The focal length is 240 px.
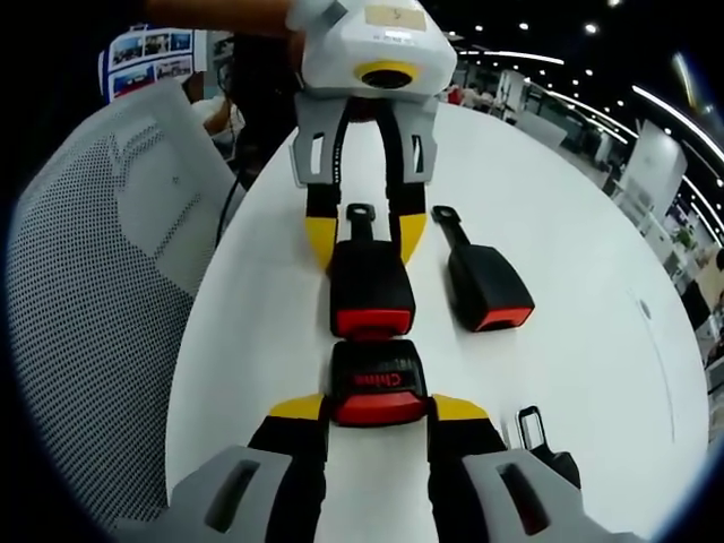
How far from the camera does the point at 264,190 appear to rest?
0.880 ft

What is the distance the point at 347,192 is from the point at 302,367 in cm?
20.6

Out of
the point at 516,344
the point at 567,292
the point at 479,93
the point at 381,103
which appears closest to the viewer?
the point at 381,103

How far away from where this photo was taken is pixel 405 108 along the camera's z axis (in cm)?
13.3

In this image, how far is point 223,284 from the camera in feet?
0.568

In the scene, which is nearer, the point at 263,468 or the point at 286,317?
the point at 263,468

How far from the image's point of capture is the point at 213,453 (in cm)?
9.2

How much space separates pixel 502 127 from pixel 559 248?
108.5 cm

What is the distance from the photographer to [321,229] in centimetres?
16.1

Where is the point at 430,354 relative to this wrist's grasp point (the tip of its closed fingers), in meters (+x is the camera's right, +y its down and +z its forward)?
(0.037, -0.011, 0.026)

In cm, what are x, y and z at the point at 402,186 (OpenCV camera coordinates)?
(2.4, -6.6, 16.0)

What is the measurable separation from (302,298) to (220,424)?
0.109 meters

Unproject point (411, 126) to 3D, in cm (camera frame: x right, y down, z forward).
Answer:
(3.0, -10.7, 14.1)

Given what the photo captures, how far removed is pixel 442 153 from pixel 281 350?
1.464 feet

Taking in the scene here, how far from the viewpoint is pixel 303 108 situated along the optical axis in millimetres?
120

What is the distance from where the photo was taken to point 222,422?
107mm

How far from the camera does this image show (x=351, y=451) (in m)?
0.108

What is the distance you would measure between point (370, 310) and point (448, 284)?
0.089 metres

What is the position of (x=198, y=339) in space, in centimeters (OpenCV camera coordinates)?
(-12.4, 4.4, 13.9)

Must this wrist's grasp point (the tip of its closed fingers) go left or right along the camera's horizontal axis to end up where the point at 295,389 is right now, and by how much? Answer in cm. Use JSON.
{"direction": "left", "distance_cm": 4.8}

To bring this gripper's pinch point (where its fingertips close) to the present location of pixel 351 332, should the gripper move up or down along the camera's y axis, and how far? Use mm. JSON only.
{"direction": "up", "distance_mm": 30}

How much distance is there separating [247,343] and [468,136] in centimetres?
72.5

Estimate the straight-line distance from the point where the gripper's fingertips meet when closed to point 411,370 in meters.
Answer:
0.027

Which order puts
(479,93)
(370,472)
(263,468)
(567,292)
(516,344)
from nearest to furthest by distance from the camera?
(263,468)
(370,472)
(516,344)
(567,292)
(479,93)

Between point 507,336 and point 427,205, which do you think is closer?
point 507,336

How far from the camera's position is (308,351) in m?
0.146

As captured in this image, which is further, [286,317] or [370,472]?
[286,317]
